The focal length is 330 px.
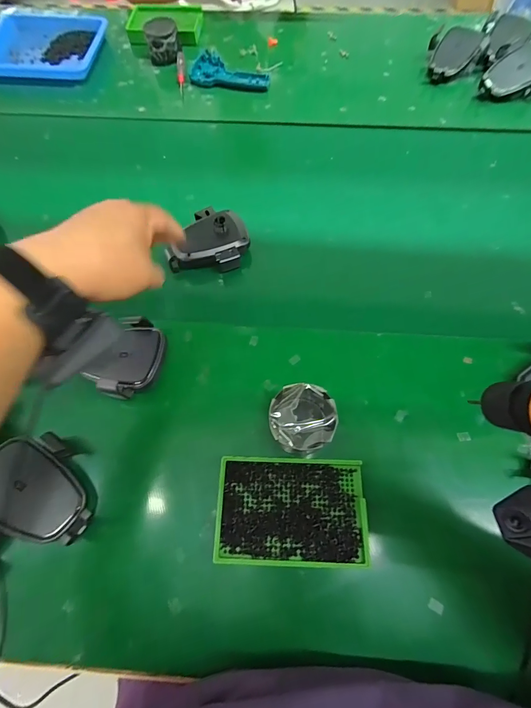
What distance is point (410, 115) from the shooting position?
0.58m

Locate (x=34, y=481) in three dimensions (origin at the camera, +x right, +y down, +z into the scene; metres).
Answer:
(-0.273, 0.151, 0.392)

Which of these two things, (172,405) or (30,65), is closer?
(172,405)

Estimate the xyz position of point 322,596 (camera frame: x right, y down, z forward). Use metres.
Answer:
(0.059, 0.250, 0.341)

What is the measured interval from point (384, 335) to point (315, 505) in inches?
8.38

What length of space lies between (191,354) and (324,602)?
0.30 meters

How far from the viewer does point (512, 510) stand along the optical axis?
6.66 inches

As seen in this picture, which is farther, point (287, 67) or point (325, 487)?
point (287, 67)

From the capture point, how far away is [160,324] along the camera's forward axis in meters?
0.42

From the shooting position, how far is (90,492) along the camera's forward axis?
13.40 inches

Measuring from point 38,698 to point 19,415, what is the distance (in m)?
0.28

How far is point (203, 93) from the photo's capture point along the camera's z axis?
605mm

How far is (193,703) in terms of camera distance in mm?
221

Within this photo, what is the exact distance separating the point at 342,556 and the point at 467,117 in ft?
2.38

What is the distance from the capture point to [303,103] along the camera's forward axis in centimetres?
58.9

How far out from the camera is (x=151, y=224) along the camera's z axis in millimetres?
289

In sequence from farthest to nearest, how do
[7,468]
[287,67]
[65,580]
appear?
[287,67], [7,468], [65,580]

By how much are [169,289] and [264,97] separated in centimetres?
42.2

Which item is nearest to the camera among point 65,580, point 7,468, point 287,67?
point 65,580

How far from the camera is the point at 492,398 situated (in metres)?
0.18

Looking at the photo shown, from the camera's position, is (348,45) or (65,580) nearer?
(65,580)

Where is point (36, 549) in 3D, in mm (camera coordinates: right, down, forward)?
(-231, 198, 335)

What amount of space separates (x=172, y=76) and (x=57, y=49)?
0.834 feet
